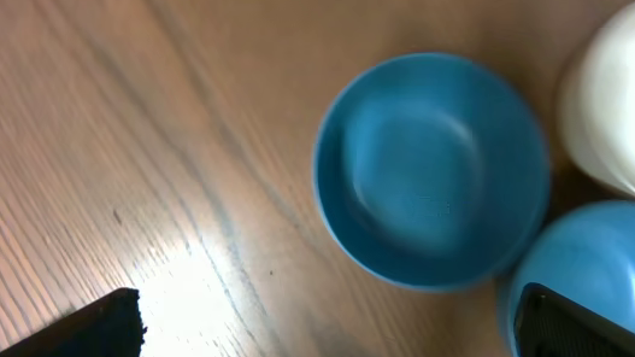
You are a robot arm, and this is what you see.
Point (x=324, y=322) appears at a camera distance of 13.0 inches.
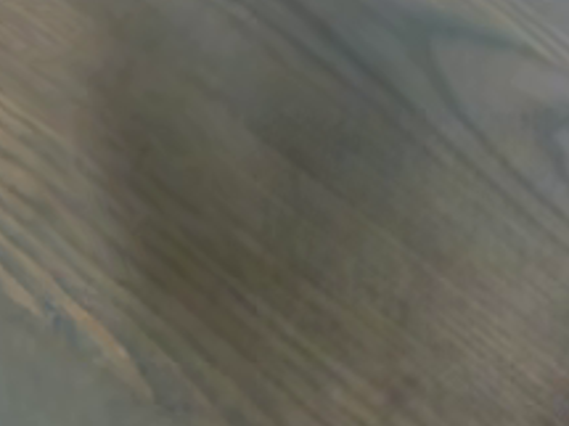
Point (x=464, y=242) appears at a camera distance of 18.5 inches.
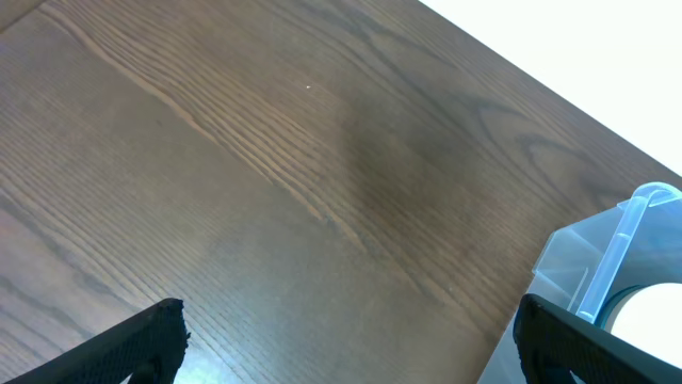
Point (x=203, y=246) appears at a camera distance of 14.9 inches.
